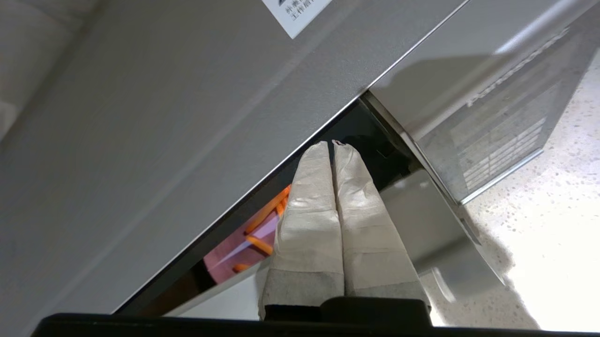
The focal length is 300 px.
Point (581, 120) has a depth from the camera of 30.0 cm.
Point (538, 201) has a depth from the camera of 30.7 cm.
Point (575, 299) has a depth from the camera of 27.9 cm.
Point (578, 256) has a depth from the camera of 28.3 cm.
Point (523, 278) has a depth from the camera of 30.2 cm.
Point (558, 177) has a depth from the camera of 30.2 cm.
